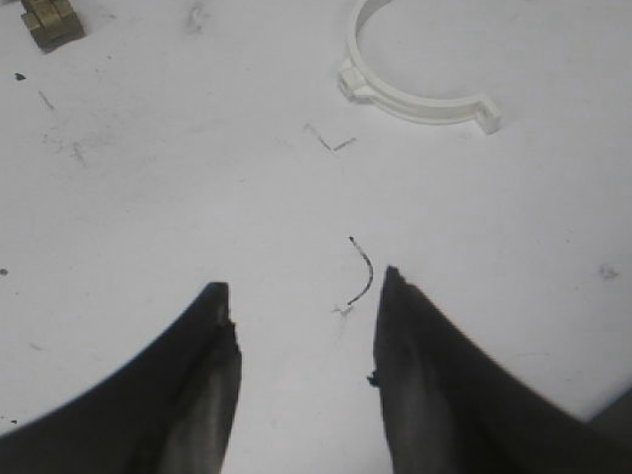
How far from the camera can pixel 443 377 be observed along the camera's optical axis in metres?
0.087

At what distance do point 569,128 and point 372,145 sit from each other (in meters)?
0.129

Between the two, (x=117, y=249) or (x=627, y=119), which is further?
(x=627, y=119)

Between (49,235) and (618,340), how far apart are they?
1.089ft

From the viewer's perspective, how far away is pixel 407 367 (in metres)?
0.102

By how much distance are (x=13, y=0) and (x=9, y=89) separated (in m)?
0.082

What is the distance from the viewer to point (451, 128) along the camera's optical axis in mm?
389

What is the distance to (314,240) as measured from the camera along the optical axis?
1.178 ft

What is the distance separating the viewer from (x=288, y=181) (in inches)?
14.74

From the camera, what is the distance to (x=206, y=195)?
371 millimetres

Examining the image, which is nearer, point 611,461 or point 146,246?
point 611,461

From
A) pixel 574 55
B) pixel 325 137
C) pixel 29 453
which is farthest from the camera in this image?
pixel 574 55

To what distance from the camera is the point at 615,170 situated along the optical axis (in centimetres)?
37.6

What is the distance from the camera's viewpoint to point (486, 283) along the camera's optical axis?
0.348 metres

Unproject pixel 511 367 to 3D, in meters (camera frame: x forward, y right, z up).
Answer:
(0.330, 0.105, -0.070)

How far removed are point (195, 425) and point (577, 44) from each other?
41.8 cm

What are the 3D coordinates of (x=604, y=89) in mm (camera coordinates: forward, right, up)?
(400, 195, 100)

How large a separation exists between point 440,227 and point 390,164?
0.052m

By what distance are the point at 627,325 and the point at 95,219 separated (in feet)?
1.030

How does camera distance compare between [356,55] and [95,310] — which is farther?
[356,55]

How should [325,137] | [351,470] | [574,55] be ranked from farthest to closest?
[574,55]
[325,137]
[351,470]

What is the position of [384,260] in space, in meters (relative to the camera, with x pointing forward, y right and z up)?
(0.354, 0.040, -0.014)

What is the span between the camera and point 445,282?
13.71 inches
